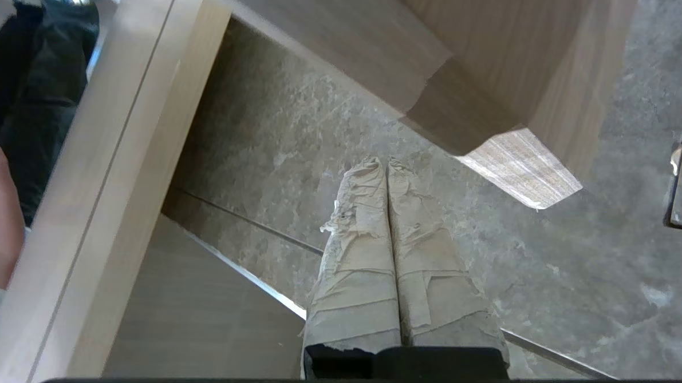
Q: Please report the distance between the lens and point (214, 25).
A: approximately 54.5 cm
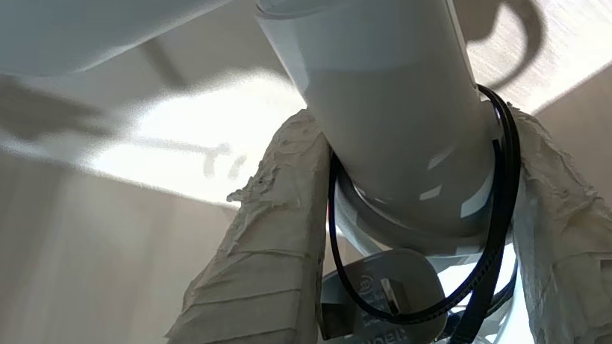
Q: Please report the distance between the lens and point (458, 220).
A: approximately 11.9 cm
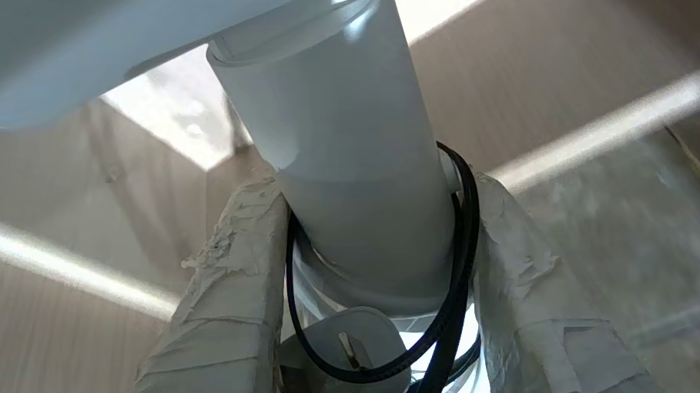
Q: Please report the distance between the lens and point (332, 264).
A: approximately 12.3 cm
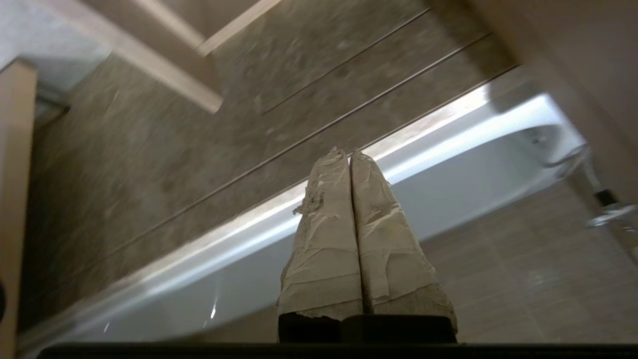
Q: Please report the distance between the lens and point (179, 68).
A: approximately 40.1 cm
